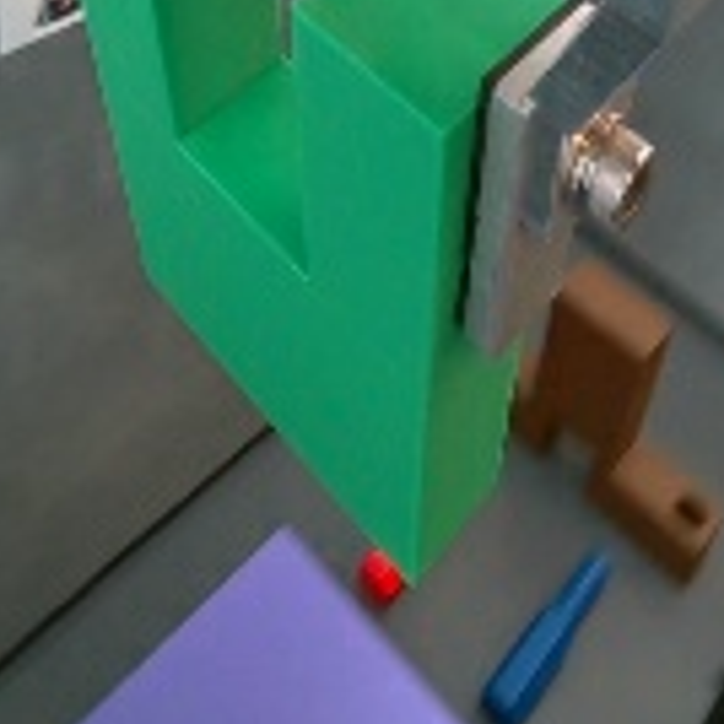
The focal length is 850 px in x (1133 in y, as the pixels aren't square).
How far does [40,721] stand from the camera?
0.416m

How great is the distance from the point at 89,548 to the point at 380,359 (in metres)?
0.350

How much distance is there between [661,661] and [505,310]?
1.259 ft

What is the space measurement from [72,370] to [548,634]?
274 millimetres

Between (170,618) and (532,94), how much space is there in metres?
0.390

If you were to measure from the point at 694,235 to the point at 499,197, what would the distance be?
565 millimetres

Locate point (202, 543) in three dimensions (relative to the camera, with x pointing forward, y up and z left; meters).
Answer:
(0.484, -0.078, 0.091)

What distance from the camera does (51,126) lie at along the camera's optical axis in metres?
0.453

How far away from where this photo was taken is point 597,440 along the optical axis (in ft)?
1.618

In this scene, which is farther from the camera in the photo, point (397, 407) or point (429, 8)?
point (397, 407)

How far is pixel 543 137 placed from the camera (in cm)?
10.9

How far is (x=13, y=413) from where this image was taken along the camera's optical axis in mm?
435

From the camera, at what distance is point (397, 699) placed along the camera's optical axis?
37.7 cm

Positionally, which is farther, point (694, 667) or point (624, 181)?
point (694, 667)

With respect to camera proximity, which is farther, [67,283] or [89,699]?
[67,283]

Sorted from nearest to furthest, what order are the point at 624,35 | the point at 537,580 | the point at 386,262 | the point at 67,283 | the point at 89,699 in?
the point at 624,35, the point at 386,262, the point at 89,699, the point at 67,283, the point at 537,580

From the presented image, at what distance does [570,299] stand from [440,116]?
37.3cm

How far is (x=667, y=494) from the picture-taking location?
0.487m

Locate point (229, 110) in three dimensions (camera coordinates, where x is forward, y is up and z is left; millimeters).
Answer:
(179, 39, 28)

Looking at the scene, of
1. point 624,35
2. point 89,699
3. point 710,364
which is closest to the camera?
point 624,35

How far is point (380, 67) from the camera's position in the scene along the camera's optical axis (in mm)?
117

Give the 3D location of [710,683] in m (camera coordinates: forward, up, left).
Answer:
(0.454, -0.132, -0.191)

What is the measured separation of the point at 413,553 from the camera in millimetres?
175
